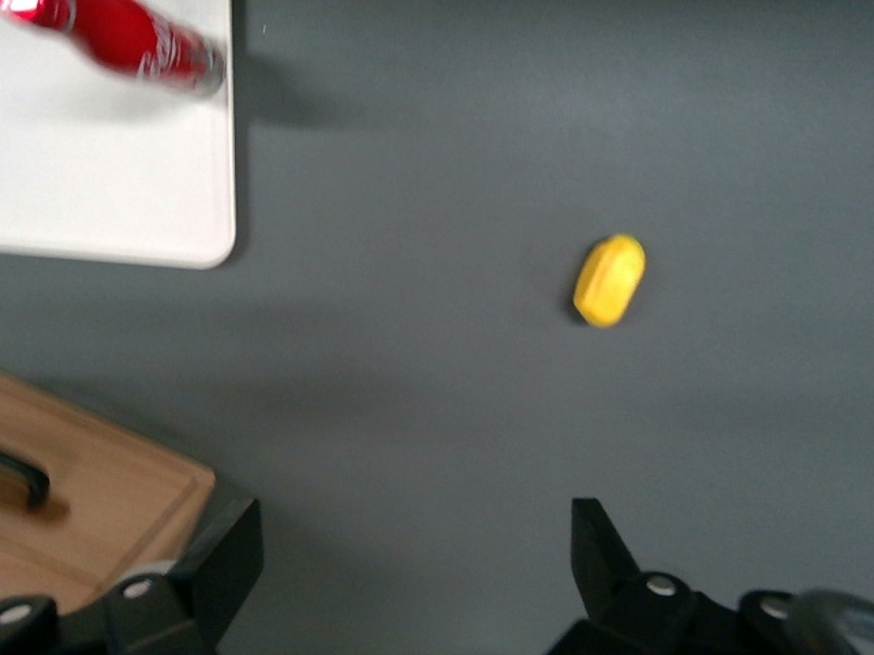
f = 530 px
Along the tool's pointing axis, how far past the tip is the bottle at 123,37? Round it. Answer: 0.19 metres
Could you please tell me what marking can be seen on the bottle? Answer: White, script-style lettering
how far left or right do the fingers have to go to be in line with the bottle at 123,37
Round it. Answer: 0.19 metres to the left
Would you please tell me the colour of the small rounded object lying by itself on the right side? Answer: The small rounded object is yellow.
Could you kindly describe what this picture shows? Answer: The picture looks down on a grey surface with a small object lying by itself, a bottle on a white board or tray at the top left, a wooden item with a dark handle at the lower left, and black gripper fingers along the bottom edge.
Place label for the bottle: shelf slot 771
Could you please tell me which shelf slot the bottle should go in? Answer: The bottle should go in shelf slot 771.
